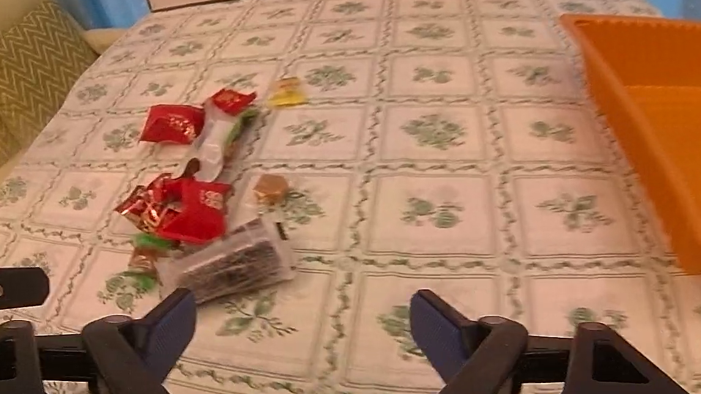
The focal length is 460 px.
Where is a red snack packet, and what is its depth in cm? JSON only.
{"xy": [179, 125], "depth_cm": 39.3}
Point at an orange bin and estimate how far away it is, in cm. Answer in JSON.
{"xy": [645, 72], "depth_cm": 34.1}
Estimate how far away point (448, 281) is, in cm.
25.8
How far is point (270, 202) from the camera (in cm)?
33.0
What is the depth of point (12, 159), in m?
1.118
